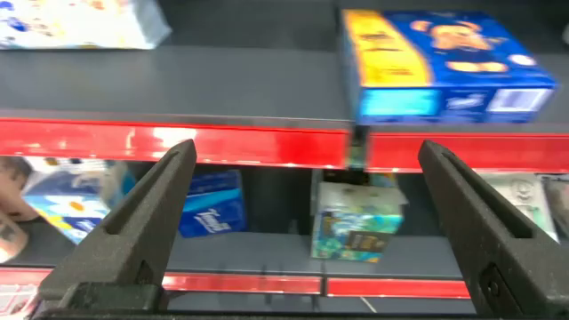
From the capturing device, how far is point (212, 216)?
0.576 metres

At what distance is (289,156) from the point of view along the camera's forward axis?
28.8 centimetres

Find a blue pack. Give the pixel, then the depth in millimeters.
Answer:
(212, 209), 557 millimeters

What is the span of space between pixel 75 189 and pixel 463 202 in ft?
1.816

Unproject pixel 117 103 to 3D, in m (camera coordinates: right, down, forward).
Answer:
(-0.166, -0.057, 0.293)

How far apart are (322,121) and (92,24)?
28.2 cm

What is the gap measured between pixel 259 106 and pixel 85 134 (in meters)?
0.167

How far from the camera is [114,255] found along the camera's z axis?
0.233 feet

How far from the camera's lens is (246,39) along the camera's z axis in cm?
38.3

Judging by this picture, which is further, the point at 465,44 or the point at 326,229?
the point at 326,229

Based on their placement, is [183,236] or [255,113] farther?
[183,236]

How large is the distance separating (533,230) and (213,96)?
0.277 meters

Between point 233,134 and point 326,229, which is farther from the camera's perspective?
point 326,229

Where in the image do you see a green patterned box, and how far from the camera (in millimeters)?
(357, 221), 476 millimeters

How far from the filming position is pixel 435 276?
58.4 centimetres

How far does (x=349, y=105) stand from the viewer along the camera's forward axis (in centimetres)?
29.6

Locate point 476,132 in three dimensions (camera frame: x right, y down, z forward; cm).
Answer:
(18.8, -2.7, 28.1)

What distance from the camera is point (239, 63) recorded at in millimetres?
344

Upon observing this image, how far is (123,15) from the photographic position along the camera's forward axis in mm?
322
